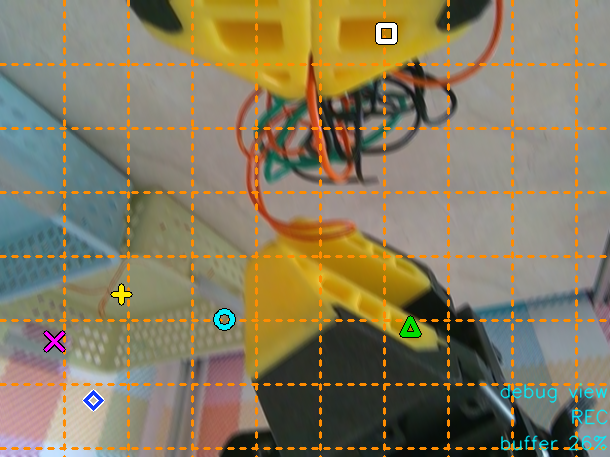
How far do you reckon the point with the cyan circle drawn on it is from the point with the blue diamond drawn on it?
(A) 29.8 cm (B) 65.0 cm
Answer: (A) 29.8 cm
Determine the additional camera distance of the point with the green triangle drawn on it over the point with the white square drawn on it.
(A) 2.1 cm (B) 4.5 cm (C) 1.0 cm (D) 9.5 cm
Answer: (B) 4.5 cm
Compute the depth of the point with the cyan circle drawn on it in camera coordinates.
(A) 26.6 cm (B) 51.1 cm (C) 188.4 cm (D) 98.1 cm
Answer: (B) 51.1 cm
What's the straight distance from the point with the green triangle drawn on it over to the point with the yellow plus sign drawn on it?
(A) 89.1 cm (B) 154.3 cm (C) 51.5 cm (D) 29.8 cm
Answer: (C) 51.5 cm
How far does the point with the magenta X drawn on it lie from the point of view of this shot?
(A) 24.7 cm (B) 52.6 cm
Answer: (B) 52.6 cm
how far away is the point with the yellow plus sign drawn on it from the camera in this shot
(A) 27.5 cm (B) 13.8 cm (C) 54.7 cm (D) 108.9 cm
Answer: (C) 54.7 cm
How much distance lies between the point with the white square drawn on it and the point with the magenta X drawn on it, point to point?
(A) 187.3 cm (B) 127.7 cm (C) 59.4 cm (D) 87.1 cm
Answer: (C) 59.4 cm
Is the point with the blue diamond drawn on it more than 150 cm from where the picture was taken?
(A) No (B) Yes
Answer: (A) No
